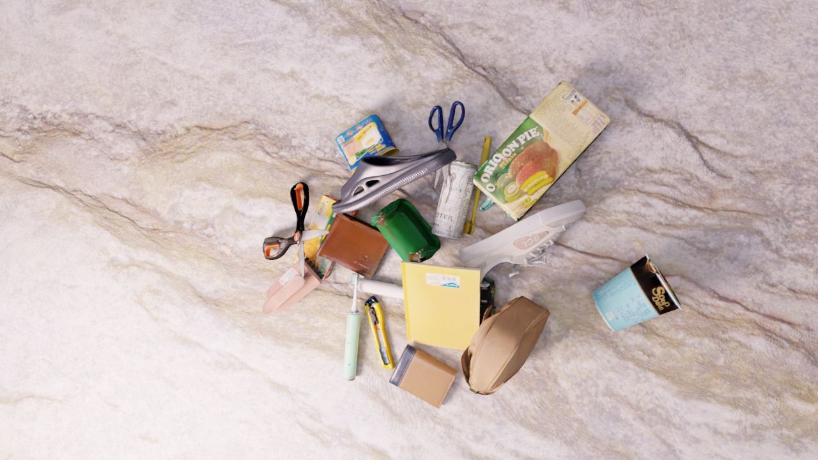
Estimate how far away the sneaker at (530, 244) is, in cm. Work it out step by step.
Edge pixels: (464, 266), (585, 207)
Actual span across the line of sight ≈ 24.4 cm
Span in pixels = √((585 - 464)² + (266 - 207)²) = 135 px
Focal length ≈ 590 px
Depth = focal length × actual span / span in pixels = 590 × 24.4 / 135 = 106.6 cm
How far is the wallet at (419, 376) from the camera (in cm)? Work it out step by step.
Edge pixels: (398, 363), (449, 390)
Actual span across the line of sight ≈ 11.4 cm
Span in pixels = √((449 - 398)² + (390 - 363)²) = 58 px
Depth = focal length × actual span / span in pixels = 590 × 11.4 / 58 = 116.0 cm
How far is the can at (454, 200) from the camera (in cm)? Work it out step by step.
Edge pixels: (462, 161), (446, 237)
Actual span across the line of sight ≈ 14.7 cm
Span in pixels = √((462 - 446)² + (237 - 161)²) = 78 px
Depth = focal length × actual span / span in pixels = 590 × 14.7 / 78 = 111.2 cm
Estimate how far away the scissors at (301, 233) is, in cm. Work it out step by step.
Edge pixels: (303, 181), (275, 259)
Actual span across the line of sight ≈ 16.3 cm
Span in pixels = √((303 - 275)² + (259 - 181)²) = 83 px
Depth = focal length × actual span / span in pixels = 590 × 16.3 / 83 = 115.9 cm
